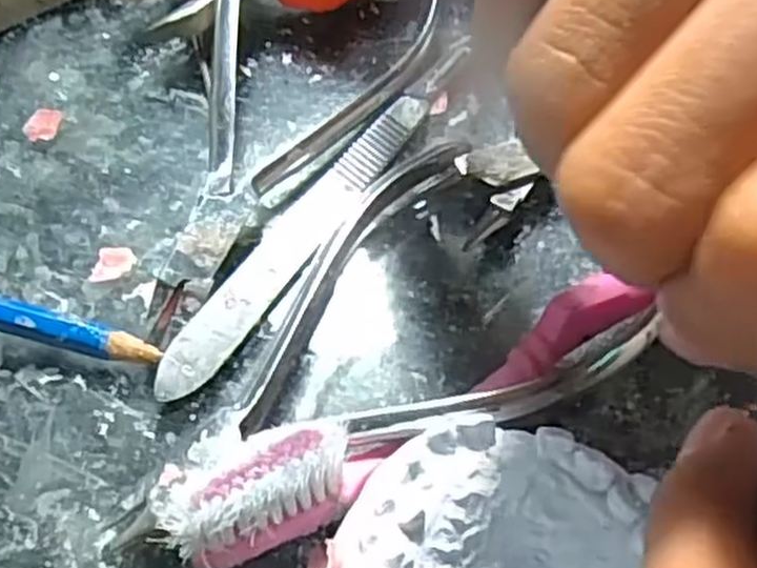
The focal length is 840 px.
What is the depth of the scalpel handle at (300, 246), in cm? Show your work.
Opposite edges: (410, 96), (159, 401)
Actual span ~ 9.5 cm
Span in the image = sqrt((410 - 159)**2 + (401 - 96)**2) = 395 px
Distance from the camera = focal length * actual span / span in the image = 840 * 9.5 / 395 = 20.2 cm
